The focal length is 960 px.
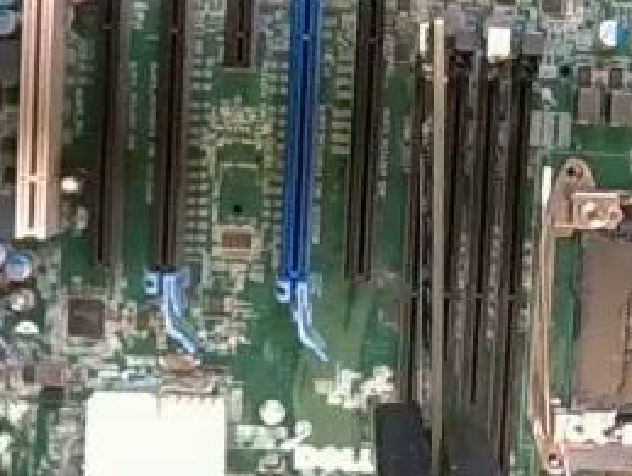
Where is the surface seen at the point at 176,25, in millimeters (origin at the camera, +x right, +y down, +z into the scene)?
(-42, -65, 291)

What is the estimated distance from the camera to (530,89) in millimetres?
296

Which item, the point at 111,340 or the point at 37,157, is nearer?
the point at 37,157

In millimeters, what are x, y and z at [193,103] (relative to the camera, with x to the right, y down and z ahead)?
(-38, -43, 303)

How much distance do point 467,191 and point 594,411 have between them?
82mm

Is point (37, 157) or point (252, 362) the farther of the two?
point (252, 362)

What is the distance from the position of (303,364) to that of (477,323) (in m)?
0.057

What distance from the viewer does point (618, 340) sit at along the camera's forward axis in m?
0.309

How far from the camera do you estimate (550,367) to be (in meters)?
0.311

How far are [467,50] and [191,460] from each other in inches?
6.00

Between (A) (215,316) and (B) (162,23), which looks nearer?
(B) (162,23)

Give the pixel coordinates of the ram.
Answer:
(438, 223)

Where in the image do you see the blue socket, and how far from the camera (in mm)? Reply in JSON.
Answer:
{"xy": [298, 150], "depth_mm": 295}

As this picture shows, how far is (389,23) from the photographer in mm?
298

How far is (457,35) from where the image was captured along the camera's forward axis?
0.918 ft

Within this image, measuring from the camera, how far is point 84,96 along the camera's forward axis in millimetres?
303

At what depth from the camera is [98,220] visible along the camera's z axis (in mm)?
299

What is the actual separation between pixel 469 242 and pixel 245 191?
73mm

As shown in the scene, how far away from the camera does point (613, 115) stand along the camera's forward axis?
11.65 inches
